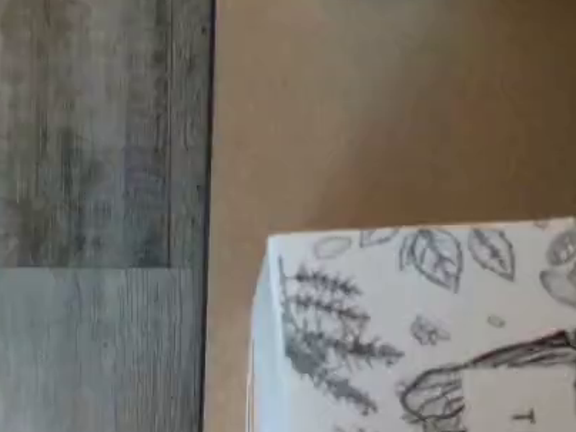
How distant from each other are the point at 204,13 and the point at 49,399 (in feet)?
0.607

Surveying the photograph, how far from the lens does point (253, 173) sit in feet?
1.018

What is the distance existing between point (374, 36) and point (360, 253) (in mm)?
212

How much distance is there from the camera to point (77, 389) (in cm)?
36.1

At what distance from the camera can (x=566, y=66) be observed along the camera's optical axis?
1.072 feet

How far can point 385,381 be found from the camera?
119 mm

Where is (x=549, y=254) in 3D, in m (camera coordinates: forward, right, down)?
(0.124, 0.037, 0.006)

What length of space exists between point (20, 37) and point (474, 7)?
19.8 cm

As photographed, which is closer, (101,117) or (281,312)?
(281,312)

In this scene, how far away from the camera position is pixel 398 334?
121mm

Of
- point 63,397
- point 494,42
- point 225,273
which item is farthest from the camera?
point 63,397

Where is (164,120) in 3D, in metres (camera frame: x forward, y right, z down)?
(0.385, -0.055, -0.043)

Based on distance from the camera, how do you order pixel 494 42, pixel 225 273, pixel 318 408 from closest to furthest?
pixel 318 408, pixel 225 273, pixel 494 42

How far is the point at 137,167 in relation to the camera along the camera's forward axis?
0.380 metres

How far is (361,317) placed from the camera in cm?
12.1

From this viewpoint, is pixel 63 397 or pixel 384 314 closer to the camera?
pixel 384 314

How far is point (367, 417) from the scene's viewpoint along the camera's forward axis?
0.386ft

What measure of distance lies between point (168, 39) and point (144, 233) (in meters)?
0.090

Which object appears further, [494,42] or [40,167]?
[40,167]

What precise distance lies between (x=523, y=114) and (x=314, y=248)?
22.0 cm

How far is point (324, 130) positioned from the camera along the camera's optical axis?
31.4cm

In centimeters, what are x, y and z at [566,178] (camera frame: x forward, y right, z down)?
(32.0, 10.2, -1.3)

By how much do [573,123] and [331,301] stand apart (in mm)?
229
